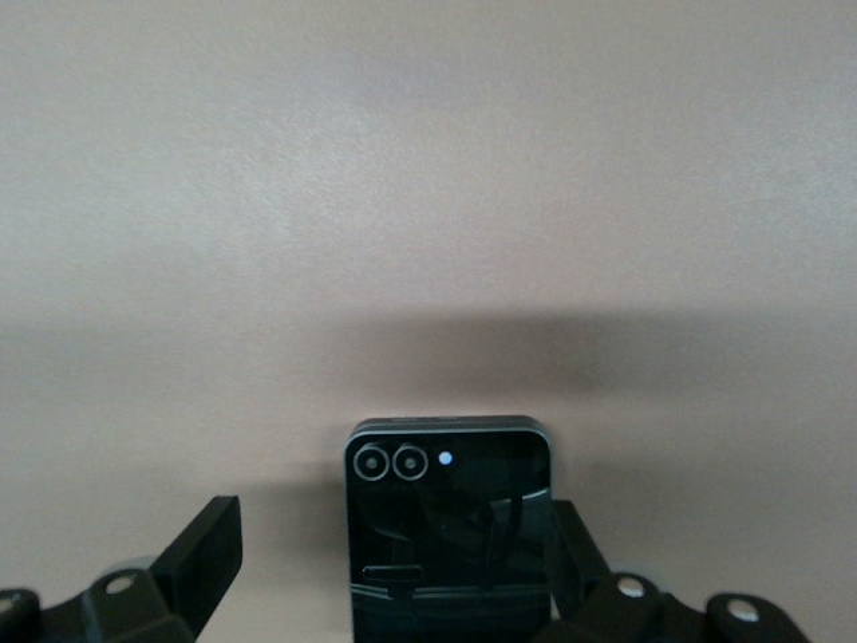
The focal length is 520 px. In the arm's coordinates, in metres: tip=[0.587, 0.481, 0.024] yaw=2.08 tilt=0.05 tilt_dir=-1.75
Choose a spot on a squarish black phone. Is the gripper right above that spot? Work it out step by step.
Squarish black phone: pixel (447, 494)
Going straight down, the gripper lands at: (401, 496)
Gap right in the image: about 0.016 m
Gap up in the image: about 0.000 m
Image right, in the arm's axes = (cos(yaw), sin(yaw)) = (cos(2.08), sin(2.08)) = (-0.487, 0.873)
Image up, in the arm's axes = (-sin(yaw), cos(yaw)) = (-0.873, -0.487)
Move = gap right * image right + gap up * image up = 0.016 * (-0.487, 0.873) + 0.000 * (-0.873, -0.487) = (-0.008, 0.014) m
Goal = tip + move = (0.587, 0.481) + (-0.008, 0.014) = (0.579, 0.495) m
Distance to move = sqrt((-0.008)^2 + 0.014^2) = 0.016 m
Lined up (within 0.02 m)? 0.016 < 0.02, so yes
